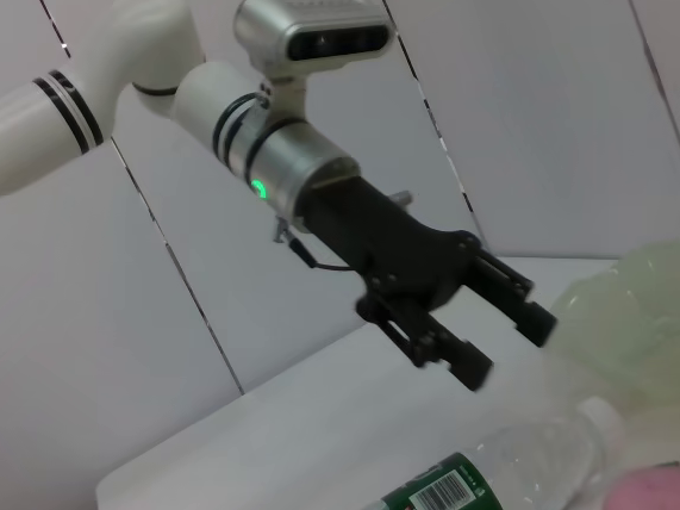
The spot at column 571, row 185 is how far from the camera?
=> 82 centimetres
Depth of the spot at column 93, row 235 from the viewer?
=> 87 centimetres
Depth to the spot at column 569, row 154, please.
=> 80 centimetres
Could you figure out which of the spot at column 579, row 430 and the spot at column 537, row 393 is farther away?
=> The spot at column 537, row 393
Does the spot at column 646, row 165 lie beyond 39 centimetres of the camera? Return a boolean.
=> True
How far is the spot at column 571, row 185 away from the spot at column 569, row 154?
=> 4 centimetres
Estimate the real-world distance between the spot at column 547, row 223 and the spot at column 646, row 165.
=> 20 centimetres
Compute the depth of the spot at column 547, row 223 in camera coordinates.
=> 90 centimetres
